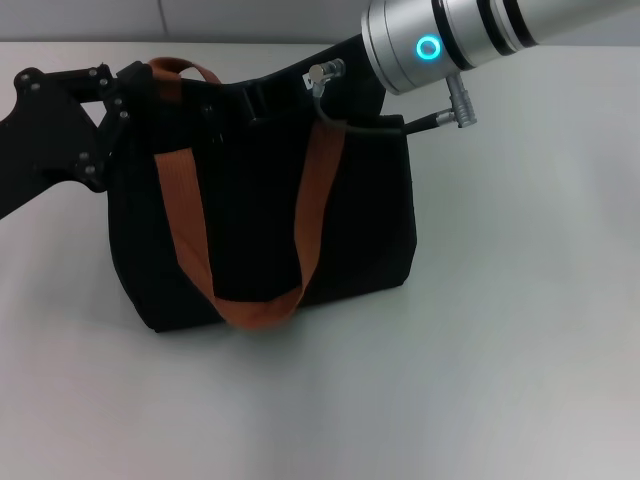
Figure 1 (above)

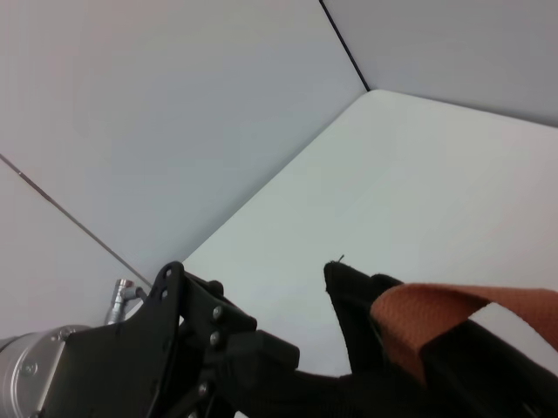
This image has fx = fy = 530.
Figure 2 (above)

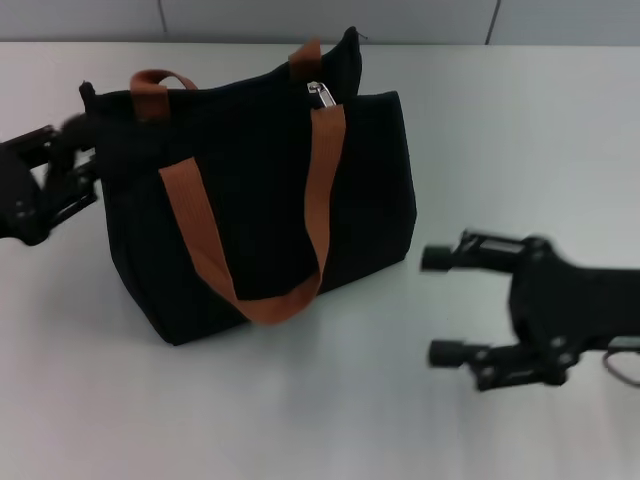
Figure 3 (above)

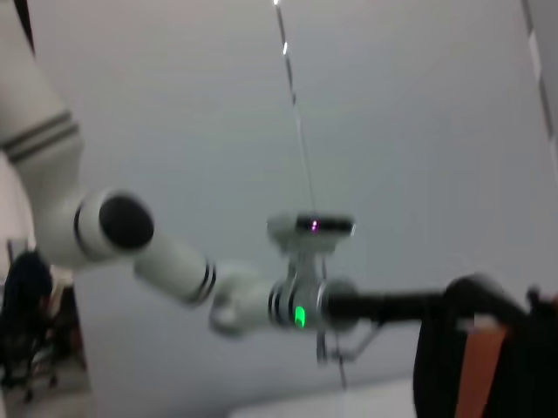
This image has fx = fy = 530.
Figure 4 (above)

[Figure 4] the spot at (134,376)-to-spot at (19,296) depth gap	3.148 m
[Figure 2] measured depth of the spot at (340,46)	0.759 m
